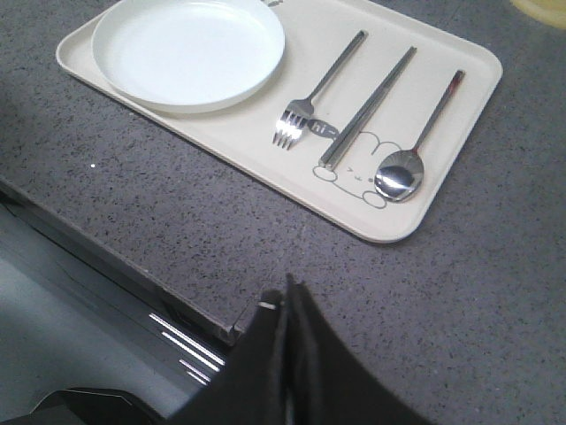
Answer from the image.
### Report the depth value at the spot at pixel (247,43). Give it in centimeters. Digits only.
44.4

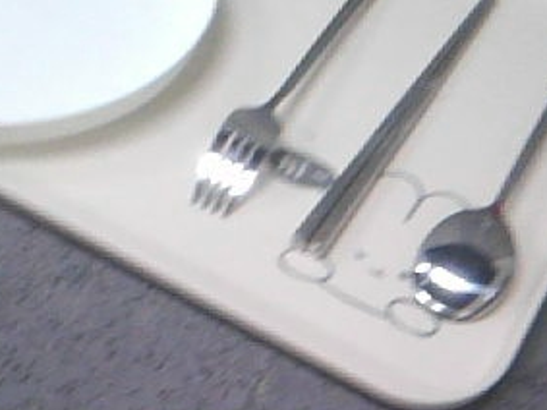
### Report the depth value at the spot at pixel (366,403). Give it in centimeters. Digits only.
33.4

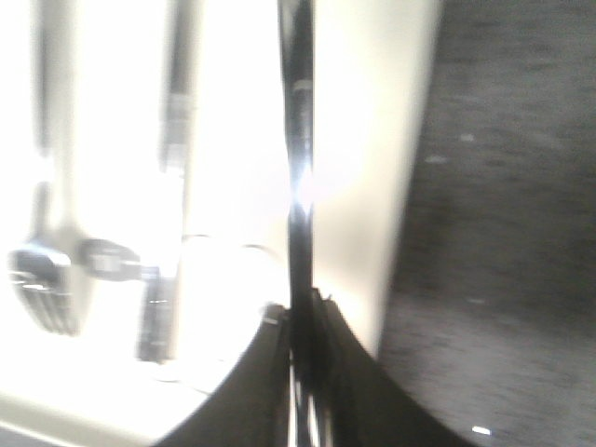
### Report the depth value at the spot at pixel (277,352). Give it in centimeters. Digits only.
8.7

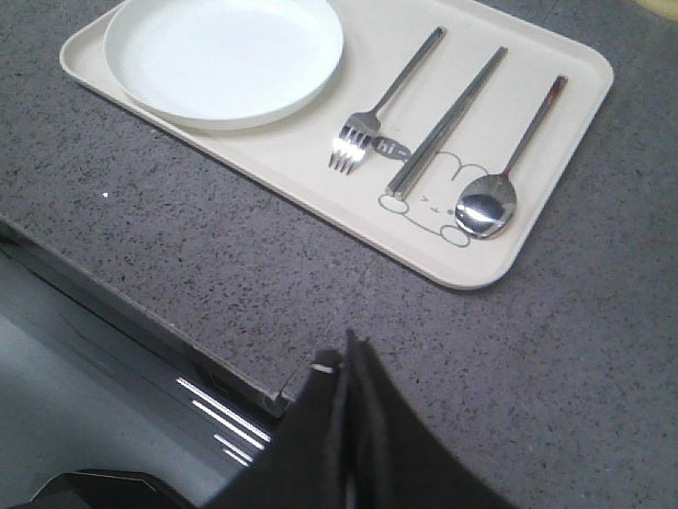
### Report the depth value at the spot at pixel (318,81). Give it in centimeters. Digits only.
40.8

